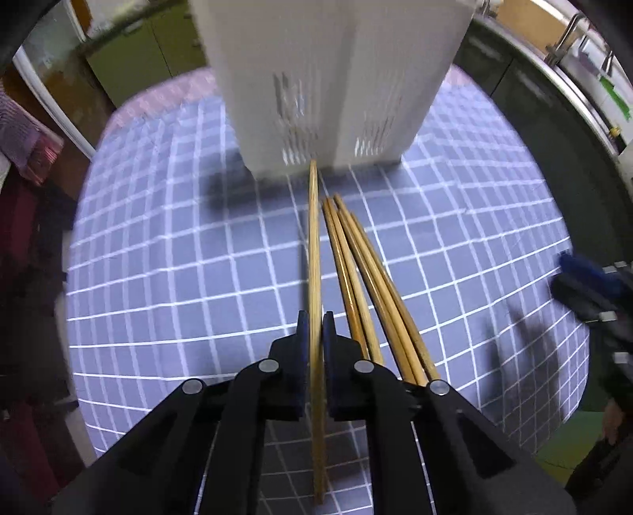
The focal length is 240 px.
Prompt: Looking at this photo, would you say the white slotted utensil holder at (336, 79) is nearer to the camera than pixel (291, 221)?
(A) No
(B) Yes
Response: (B) Yes

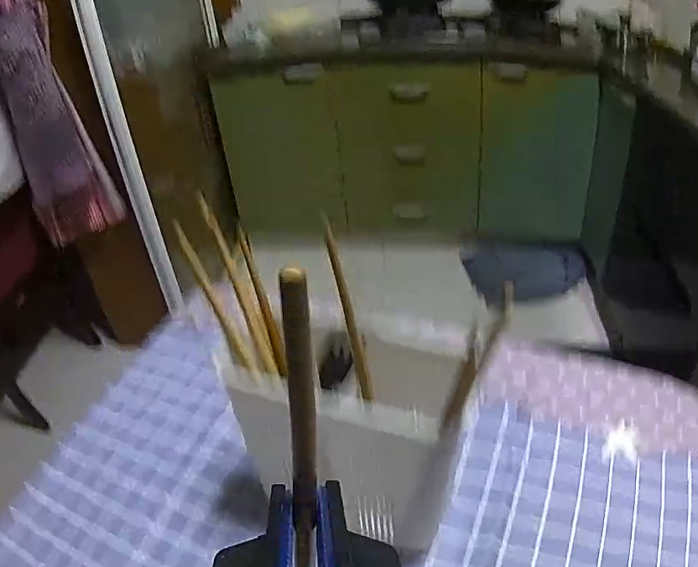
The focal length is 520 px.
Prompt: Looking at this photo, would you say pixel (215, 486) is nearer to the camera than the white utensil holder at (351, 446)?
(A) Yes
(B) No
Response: (B) No

